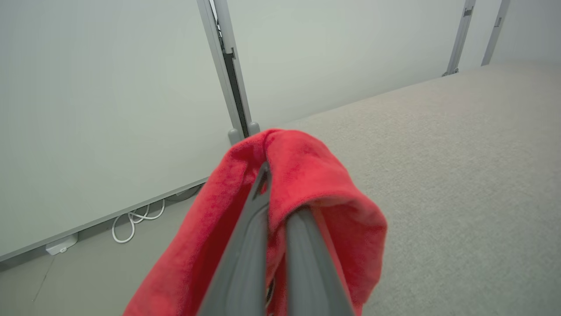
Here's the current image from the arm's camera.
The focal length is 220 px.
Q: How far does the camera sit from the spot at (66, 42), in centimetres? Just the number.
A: 47.8
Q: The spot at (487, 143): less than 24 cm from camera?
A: No
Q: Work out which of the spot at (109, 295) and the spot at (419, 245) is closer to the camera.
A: spot at (419, 245)
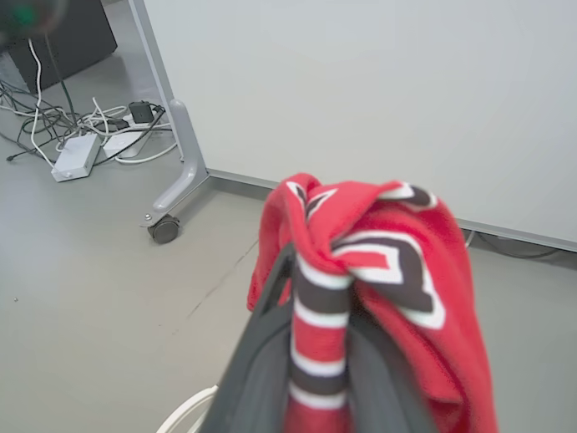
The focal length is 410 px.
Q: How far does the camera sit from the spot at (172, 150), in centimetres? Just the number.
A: 121.8
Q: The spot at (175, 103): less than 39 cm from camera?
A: No
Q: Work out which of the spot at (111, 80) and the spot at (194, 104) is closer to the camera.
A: spot at (194, 104)
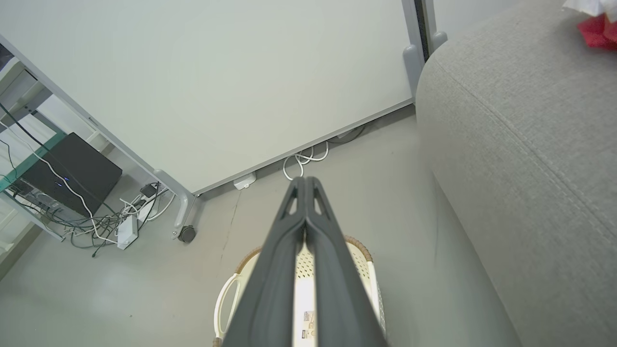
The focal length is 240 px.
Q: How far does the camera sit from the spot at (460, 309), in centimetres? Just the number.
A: 40.8
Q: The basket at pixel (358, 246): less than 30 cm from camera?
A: No
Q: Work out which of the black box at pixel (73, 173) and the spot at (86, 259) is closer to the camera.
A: spot at (86, 259)
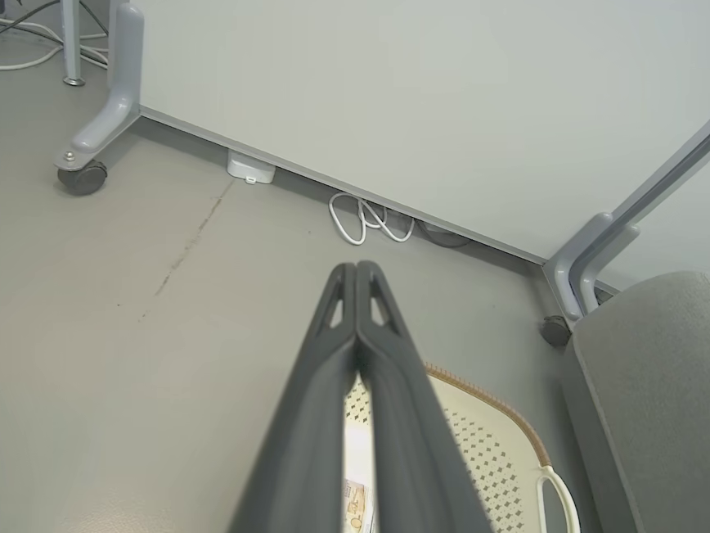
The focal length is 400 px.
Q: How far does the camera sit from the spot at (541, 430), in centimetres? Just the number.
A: 68.0
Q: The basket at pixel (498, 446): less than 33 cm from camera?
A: No
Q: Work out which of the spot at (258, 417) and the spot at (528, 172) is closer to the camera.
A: spot at (258, 417)
